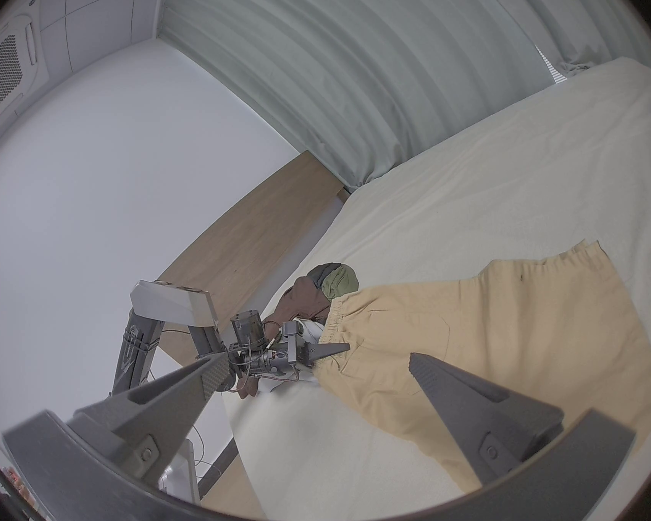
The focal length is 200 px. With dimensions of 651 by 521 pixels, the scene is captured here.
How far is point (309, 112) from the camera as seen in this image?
44.10 inches

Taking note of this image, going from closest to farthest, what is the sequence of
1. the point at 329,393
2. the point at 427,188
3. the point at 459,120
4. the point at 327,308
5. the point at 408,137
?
1. the point at 329,393
2. the point at 327,308
3. the point at 427,188
4. the point at 459,120
5. the point at 408,137

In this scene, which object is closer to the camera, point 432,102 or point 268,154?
point 432,102

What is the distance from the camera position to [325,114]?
1.10 m

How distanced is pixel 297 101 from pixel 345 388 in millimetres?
1503

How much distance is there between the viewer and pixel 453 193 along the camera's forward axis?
47.5 centimetres

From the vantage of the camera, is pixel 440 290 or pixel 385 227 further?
pixel 385 227

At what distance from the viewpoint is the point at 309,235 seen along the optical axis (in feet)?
3.99

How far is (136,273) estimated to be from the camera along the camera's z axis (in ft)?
2.37

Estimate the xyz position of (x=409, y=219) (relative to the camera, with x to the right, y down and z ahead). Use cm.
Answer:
(25.2, -12.2, 56.4)

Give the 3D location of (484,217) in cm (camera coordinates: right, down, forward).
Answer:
(32.6, -8.6, 33.7)

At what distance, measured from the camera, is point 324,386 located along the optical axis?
1.014ft

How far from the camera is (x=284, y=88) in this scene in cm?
103.2

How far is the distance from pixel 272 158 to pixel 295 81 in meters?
0.55

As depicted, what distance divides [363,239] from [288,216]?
0.62 m

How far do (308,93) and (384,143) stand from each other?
1.912ft

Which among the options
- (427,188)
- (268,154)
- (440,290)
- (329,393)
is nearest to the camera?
(440,290)

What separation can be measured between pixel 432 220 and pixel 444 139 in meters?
0.79

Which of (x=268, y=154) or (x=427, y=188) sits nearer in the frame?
(x=427, y=188)

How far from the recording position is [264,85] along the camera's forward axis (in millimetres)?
1055

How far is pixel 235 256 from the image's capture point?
953 millimetres

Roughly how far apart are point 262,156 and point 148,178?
2.421 feet

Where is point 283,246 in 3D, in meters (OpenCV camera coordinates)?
(-0.235, -0.076, 1.102)
